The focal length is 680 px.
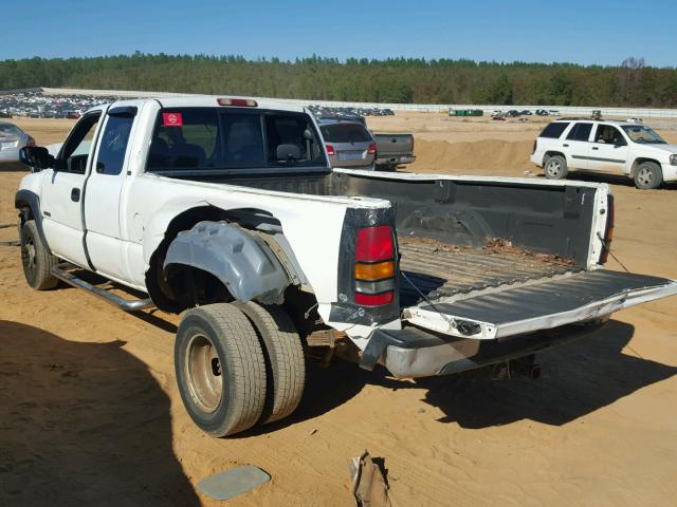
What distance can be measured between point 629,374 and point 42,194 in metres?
5.55

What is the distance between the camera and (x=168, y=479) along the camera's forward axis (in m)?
3.75

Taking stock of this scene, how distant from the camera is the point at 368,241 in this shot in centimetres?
340

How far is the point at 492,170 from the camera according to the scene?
80.4 ft

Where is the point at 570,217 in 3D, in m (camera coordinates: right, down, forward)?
(1.63, -0.26, 4.74)

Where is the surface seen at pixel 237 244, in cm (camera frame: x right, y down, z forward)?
(-58, -5, 390)

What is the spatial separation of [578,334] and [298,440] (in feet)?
6.13

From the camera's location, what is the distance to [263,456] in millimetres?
4016

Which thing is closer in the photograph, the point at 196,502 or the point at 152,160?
the point at 196,502

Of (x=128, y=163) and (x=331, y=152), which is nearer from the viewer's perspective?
(x=128, y=163)

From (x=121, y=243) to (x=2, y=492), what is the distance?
2.15 meters

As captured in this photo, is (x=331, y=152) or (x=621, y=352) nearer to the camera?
(x=621, y=352)

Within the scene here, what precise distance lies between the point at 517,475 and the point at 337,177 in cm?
322

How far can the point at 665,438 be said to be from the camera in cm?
437

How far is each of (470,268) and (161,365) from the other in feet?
8.26

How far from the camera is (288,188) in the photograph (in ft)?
19.1

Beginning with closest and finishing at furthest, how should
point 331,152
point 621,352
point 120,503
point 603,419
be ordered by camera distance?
point 120,503, point 603,419, point 621,352, point 331,152

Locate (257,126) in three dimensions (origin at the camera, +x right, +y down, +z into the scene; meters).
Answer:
(-0.69, -1.09, 5.76)

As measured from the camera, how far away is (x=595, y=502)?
143 inches

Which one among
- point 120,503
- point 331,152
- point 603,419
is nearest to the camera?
point 120,503

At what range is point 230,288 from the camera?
383 centimetres

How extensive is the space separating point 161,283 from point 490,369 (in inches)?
94.1

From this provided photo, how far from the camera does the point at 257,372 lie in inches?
154
